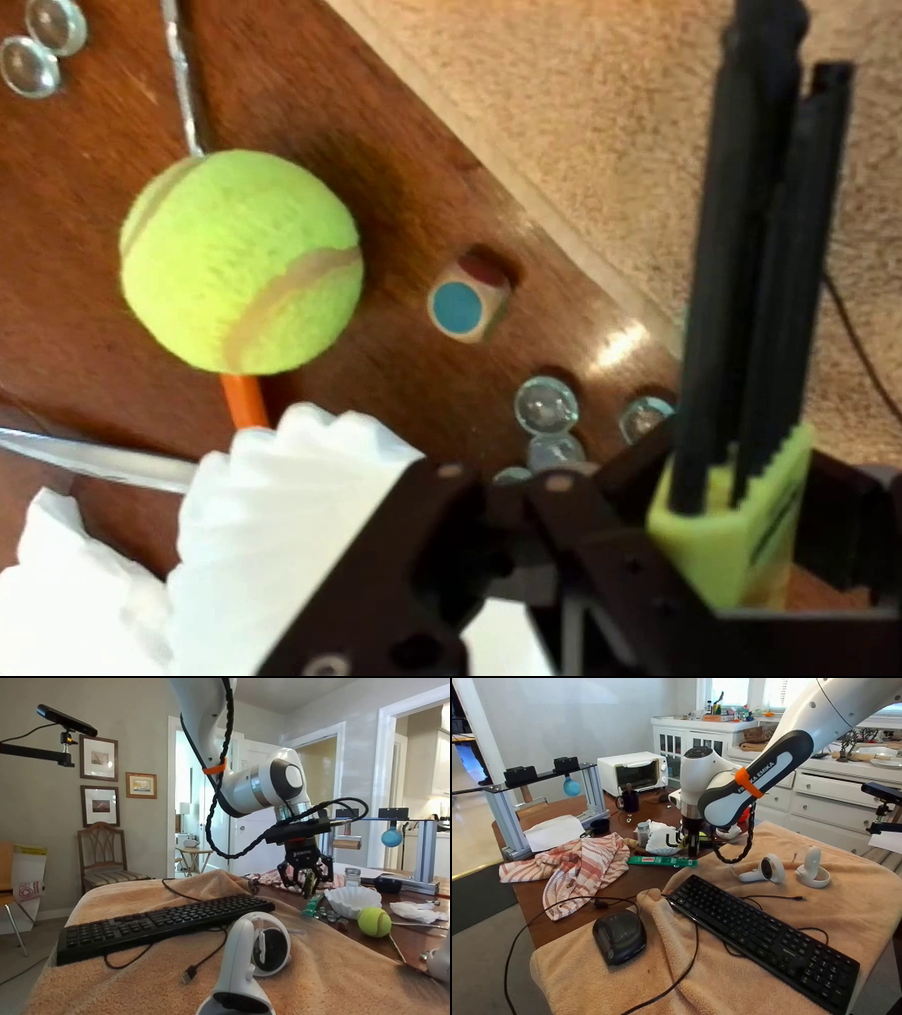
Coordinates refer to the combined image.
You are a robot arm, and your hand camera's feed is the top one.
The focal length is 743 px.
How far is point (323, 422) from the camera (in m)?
0.227
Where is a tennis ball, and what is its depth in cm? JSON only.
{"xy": [241, 264], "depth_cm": 19.3}
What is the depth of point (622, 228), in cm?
21.2
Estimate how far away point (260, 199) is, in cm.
19.6
